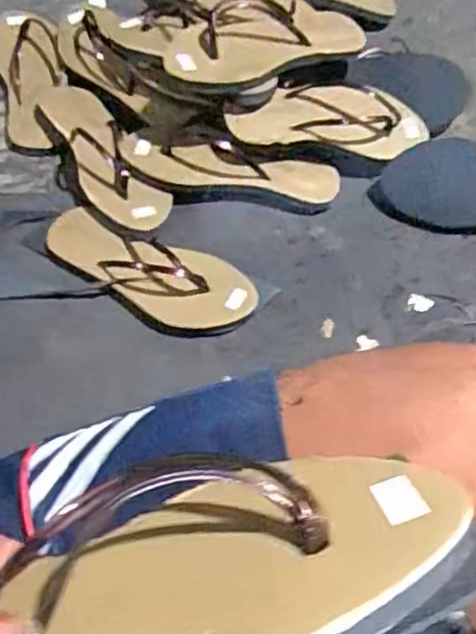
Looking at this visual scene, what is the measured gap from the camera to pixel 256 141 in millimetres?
748

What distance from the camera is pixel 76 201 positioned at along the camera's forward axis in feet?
2.547

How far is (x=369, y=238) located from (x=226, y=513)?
55.8 cm

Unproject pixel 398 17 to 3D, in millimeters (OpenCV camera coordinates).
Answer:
(226, -408, 939)

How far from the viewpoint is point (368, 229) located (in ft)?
2.471

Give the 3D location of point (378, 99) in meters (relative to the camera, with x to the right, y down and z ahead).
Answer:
(0.162, -0.243, 0.762)

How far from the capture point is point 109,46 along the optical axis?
836 millimetres

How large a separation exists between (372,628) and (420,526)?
0.115ft

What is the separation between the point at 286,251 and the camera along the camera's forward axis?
29.35 inches

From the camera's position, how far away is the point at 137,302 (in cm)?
70.6

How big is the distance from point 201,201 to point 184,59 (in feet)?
0.470

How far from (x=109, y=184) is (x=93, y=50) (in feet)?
0.709

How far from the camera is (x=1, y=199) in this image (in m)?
0.792

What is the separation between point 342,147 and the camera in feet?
2.473

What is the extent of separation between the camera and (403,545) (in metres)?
0.192

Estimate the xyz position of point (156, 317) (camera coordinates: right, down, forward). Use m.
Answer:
(-0.082, 0.003, 0.701)
